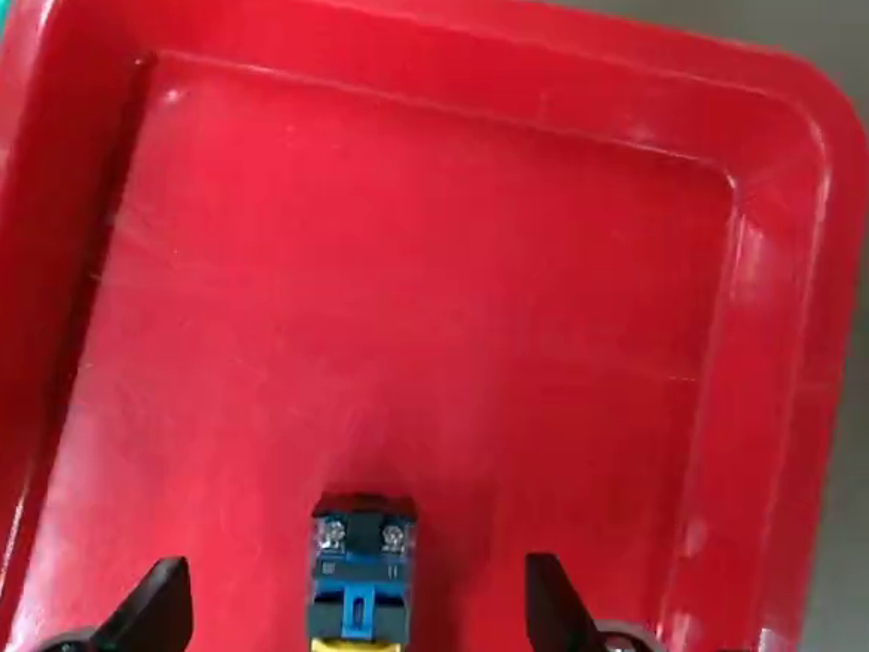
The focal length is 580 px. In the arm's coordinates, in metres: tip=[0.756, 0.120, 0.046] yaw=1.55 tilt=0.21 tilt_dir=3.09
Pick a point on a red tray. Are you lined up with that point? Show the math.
Red tray: at (506, 264)
Spot straight below the gripper: (363, 561)
Error right in the picture ≈ 0.047 m
Error up in the picture ≈ 0.090 m
Picture right, in the arm's axes = (cos(yaw), sin(yaw)) = (cos(1.55), sin(1.55)) = (0.021, 1.000)
Picture up, in the arm's axes = (-sin(yaw), cos(yaw)) = (-1.000, 0.021)
Move = error right × picture right + error up × picture up = 0.047 × (0.021, 1.000) + 0.090 × (-1.000, 0.021) = (-0.089, 0.049) m
New position = tip + move = (0.756, 0.120) + (-0.089, 0.049) = (0.667, 0.169) m
Distance to move = √((-0.089)² + 0.049²) = 0.102 m
Lined up (within 0.02 m)? 0.102 ≥ 0.02, so no
